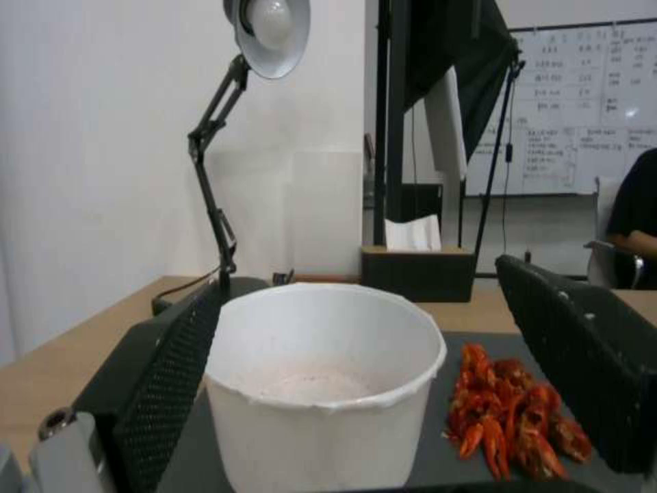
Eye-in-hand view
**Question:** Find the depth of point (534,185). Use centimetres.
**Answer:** About 240.6cm.

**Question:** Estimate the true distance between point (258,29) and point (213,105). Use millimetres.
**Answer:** Close to 193mm.

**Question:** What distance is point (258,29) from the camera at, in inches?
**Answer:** It's roughly 18.1in from the lens.

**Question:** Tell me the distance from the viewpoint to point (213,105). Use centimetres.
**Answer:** Approximately 61.2cm.

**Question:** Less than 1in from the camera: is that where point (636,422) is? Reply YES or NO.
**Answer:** NO

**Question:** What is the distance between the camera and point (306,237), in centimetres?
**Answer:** It's roughly 74.2cm from the lens.

